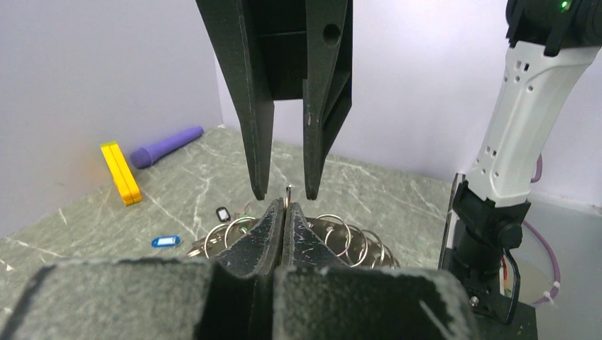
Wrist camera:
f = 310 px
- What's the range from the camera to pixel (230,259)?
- 8.0 cm
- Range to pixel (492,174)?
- 38.5 cm
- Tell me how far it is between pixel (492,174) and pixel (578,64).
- 14.2 cm
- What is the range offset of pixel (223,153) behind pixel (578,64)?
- 52.7 cm
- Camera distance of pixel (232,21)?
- 14.5 cm
